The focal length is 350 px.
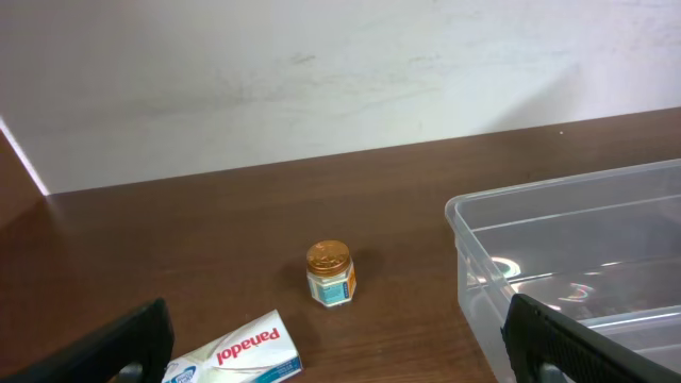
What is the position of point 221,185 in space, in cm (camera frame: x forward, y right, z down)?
(59.2, -20.4, -1.3)

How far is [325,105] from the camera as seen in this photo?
60.4 cm

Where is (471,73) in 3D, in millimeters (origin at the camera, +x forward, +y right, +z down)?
(586, 224, -203)

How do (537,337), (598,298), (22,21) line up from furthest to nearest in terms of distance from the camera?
(22,21)
(598,298)
(537,337)

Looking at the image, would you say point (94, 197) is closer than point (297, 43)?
No

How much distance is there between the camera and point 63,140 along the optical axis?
2.020ft

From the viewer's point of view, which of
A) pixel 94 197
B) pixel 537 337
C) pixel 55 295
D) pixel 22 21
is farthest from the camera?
pixel 94 197

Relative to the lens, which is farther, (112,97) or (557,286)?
(112,97)

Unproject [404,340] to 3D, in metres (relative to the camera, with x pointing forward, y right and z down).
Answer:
(0.281, 0.052, 0.121)

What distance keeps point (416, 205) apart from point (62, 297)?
1.431 feet

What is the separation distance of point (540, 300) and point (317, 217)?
27.1 cm

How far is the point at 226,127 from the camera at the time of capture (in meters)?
0.614

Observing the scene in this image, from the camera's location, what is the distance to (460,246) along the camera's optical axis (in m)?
0.243

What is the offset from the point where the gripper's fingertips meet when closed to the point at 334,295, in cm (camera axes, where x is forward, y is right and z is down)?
(21.9, -0.5, 5.9)

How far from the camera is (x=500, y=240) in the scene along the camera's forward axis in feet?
0.953

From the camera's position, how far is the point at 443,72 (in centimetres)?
58.5

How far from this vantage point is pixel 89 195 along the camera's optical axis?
0.639 meters

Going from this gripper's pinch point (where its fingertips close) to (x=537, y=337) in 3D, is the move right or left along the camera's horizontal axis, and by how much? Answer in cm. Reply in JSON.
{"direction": "right", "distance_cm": 4.7}

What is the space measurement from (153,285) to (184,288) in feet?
0.141

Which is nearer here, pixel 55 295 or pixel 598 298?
pixel 598 298

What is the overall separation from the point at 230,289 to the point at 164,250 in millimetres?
142

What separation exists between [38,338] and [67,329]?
2.5 cm

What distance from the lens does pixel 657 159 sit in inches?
18.67

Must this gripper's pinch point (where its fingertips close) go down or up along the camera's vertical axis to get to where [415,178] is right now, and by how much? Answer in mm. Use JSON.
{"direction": "up", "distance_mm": 56}

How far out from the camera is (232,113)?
0.604 metres

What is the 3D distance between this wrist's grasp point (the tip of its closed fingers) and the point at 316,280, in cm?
22.1

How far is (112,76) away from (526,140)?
70.2 cm
